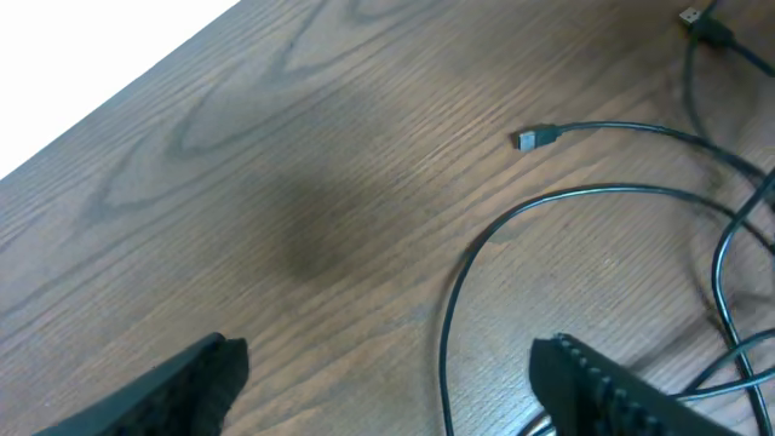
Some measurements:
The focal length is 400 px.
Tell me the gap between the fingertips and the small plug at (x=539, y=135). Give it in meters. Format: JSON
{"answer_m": 0.254}
